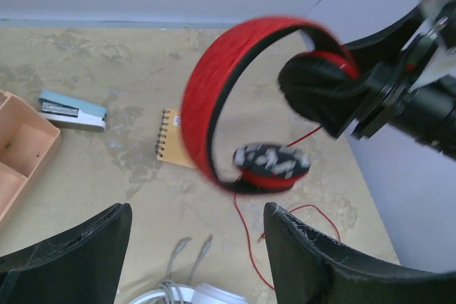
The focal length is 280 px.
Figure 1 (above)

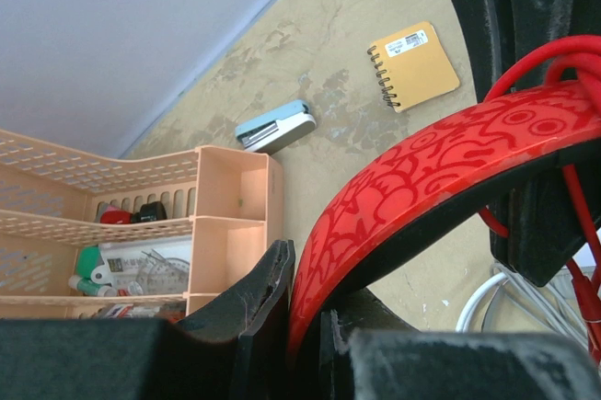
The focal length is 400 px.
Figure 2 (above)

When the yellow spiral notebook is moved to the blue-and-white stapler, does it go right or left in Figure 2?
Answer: left
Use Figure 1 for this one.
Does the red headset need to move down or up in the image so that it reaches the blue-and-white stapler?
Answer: up
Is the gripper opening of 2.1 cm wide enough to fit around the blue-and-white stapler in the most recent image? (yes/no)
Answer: No.
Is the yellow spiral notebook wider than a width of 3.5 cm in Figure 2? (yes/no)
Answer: Yes.
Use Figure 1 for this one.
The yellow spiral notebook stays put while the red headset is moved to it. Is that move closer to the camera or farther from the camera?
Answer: farther
